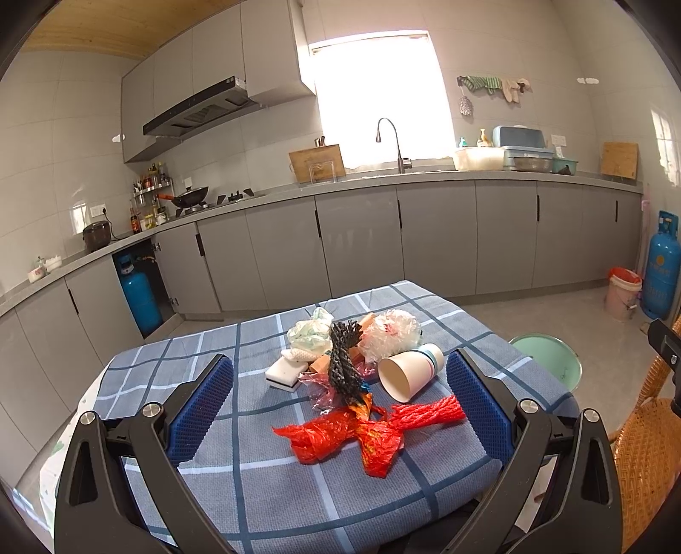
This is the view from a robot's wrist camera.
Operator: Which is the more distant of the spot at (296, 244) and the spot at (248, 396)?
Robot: The spot at (296, 244).
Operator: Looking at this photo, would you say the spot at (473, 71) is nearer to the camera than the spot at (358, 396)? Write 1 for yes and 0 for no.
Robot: 0
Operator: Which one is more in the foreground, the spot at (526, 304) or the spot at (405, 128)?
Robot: The spot at (526, 304).
